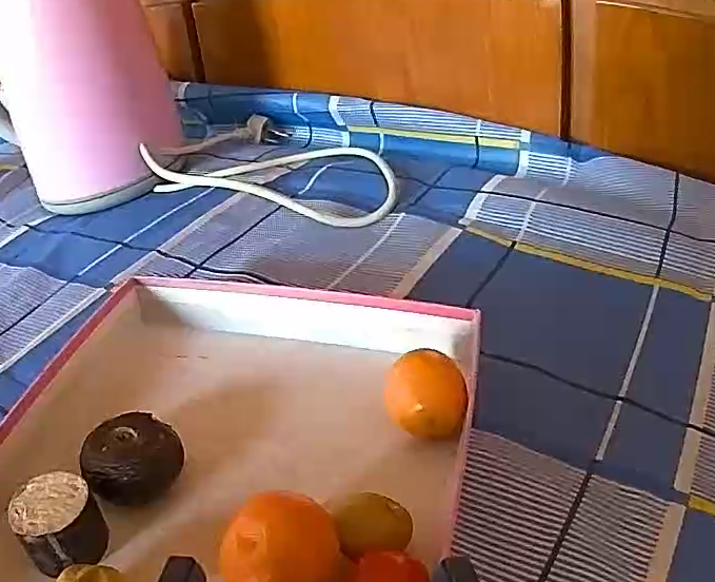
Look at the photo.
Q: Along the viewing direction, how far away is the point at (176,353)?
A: Around 32.4 cm.
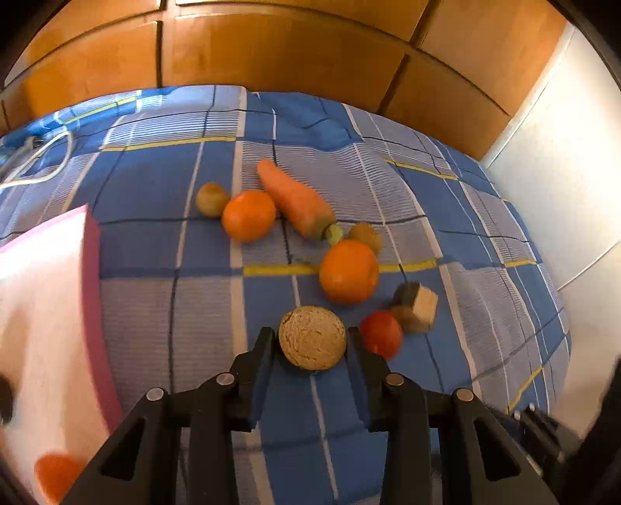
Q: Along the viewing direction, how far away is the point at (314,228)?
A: Around 16.3 cm.
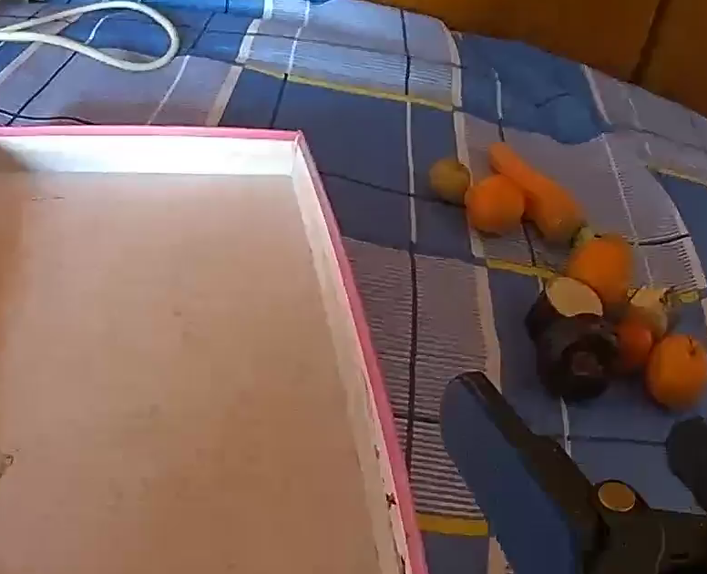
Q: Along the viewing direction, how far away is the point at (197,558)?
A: Around 17.3 cm.
